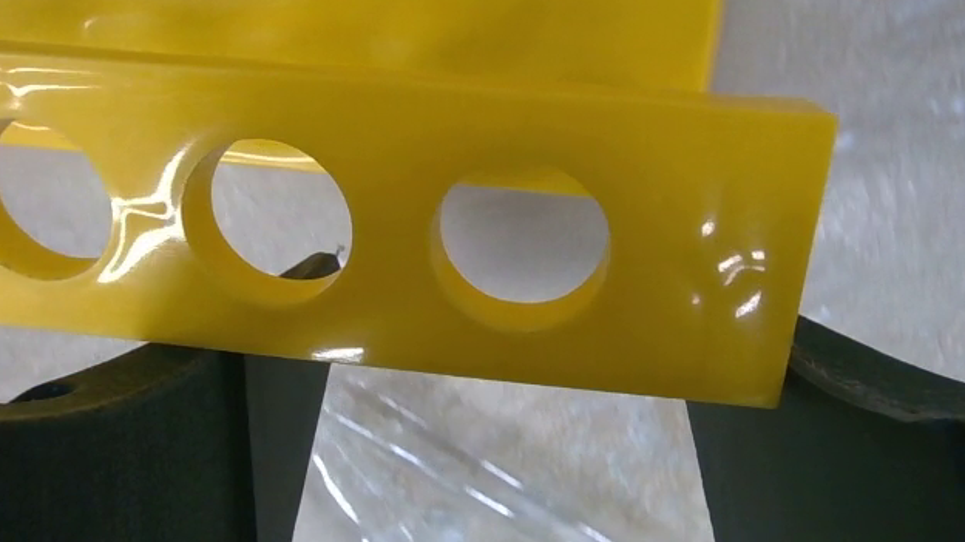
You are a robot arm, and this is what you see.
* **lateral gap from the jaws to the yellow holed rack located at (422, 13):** left by 0.7in
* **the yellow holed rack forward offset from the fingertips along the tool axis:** 1.5in
